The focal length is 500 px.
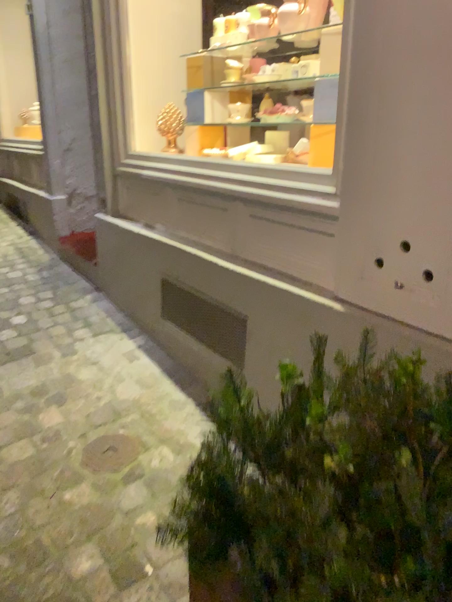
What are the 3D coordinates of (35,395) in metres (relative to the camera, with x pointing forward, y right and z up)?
(2.05, -0.78, -0.41)

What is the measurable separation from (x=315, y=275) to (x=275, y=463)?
0.78m

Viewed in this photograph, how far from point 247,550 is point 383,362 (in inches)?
17.9

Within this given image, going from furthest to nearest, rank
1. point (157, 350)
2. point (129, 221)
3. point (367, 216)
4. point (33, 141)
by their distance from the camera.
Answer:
point (33, 141) > point (129, 221) > point (157, 350) > point (367, 216)

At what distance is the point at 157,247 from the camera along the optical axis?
2.21 m

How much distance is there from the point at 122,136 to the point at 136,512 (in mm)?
1800

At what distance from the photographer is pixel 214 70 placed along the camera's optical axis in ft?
7.55

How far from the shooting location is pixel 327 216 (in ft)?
4.79

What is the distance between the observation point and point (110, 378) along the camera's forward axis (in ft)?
7.07

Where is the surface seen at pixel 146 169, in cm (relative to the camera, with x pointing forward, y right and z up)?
(232, -37, 58)

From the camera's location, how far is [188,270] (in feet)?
6.73

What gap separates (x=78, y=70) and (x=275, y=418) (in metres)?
3.10

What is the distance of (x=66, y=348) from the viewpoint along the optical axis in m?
2.37

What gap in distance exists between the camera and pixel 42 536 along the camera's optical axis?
144cm

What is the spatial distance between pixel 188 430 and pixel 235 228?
2.53 ft

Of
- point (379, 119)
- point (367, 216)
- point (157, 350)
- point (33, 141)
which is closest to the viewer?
point (379, 119)

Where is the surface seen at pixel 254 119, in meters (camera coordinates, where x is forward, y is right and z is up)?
(2.28, 0.13, 0.80)

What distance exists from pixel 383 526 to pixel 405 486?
0.10 m

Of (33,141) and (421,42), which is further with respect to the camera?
(33,141)

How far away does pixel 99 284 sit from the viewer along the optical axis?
293cm

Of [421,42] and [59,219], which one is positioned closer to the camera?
[421,42]

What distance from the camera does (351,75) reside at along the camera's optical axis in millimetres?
1287

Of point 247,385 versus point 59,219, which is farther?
point 59,219
